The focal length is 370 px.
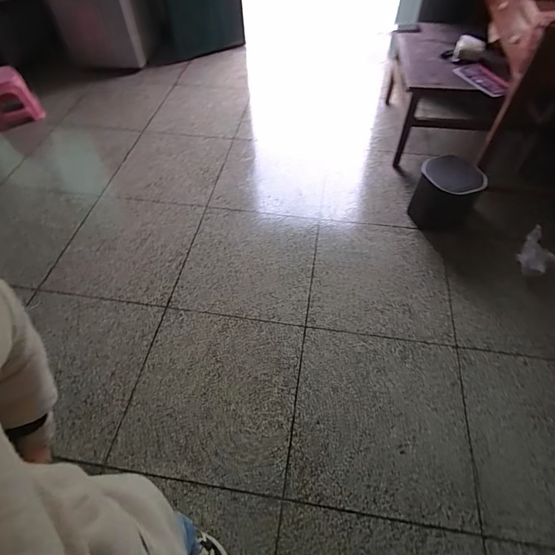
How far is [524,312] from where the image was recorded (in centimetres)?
146.0

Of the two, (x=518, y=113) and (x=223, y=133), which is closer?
(x=518, y=113)

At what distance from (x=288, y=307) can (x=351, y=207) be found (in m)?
0.686

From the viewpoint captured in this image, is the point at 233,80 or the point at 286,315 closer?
the point at 286,315

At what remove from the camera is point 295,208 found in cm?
186.7

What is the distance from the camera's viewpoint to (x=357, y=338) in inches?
56.11

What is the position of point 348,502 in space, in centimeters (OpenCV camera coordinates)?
(21.3, 67.6, 110.7)

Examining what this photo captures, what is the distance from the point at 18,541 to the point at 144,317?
1.358m

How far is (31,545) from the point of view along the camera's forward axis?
0.212 m

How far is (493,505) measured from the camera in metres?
1.091

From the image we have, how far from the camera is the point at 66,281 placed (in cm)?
159.6

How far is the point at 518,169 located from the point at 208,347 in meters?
1.777

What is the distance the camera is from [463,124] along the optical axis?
1.803 m

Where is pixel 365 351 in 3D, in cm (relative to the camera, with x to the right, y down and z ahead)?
(33.1, 27.8, 138.9)

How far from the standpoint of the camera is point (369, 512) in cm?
109.1

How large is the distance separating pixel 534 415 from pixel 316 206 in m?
1.233

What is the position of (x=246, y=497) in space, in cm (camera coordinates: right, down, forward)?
(-9.4, 67.4, 112.7)

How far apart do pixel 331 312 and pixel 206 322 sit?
508mm

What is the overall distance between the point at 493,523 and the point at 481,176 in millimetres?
1284

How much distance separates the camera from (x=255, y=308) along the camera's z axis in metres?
1.508

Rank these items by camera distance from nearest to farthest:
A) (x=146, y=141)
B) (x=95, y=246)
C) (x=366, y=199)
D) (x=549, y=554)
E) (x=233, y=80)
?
1. (x=549, y=554)
2. (x=95, y=246)
3. (x=366, y=199)
4. (x=146, y=141)
5. (x=233, y=80)

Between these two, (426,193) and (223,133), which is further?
(223,133)

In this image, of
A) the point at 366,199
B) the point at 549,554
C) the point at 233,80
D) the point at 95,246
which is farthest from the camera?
the point at 233,80
